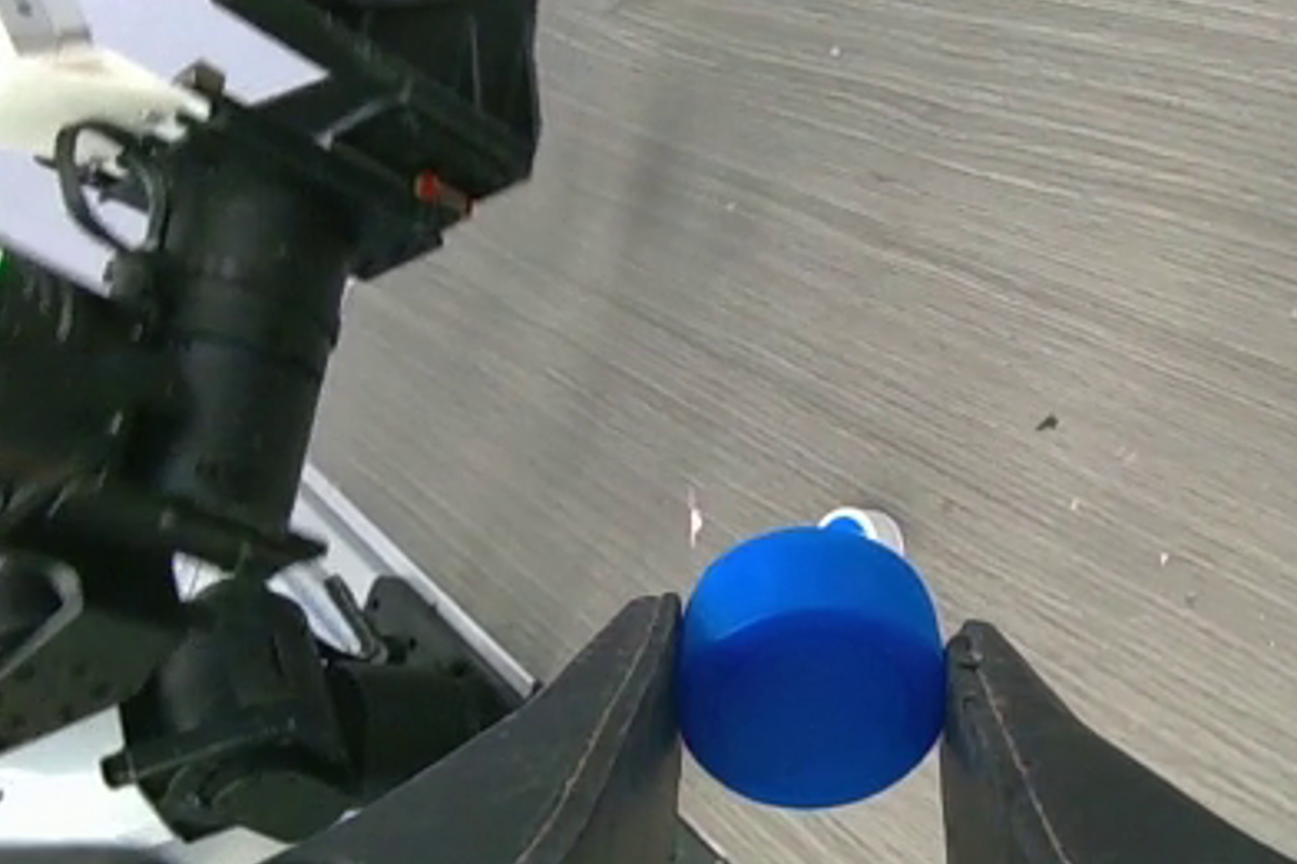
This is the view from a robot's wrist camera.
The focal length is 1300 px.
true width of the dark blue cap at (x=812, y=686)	1.1 in
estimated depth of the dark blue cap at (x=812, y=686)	5.2 in
